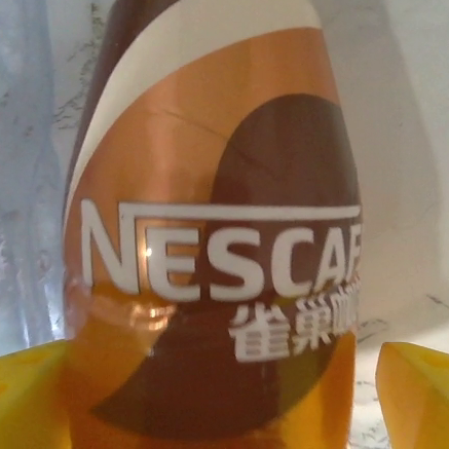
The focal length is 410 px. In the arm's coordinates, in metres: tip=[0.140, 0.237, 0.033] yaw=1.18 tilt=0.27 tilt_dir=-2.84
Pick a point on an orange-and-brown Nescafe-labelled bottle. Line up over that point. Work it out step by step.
Orange-and-brown Nescafe-labelled bottle: at (213, 213)
Going straight down, the gripper lands at: (250, 312)
Error right in the image: about 0.002 m
Error up in the image: about 0.042 m
Image right, in the arm's axes = (cos(yaw), sin(yaw)) = (cos(1.18), sin(1.18)) = (0.381, 0.925)
Image up, in the arm's axes = (-sin(yaw), cos(yaw)) = (-0.925, 0.381)
Move = error right * image right + error up * image up = 0.002 * (0.381, 0.925) + 0.042 * (-0.925, 0.381) = (-0.038, 0.018) m
Goal = tip + move = (0.140, 0.237) + (-0.038, 0.018) = (0.102, 0.255) m
Distance to move = sqrt((-0.038)^2 + 0.018^2) = 0.042 m
Lined up before moving (within 0.02 m)? 0.042 >= 0.02, so no
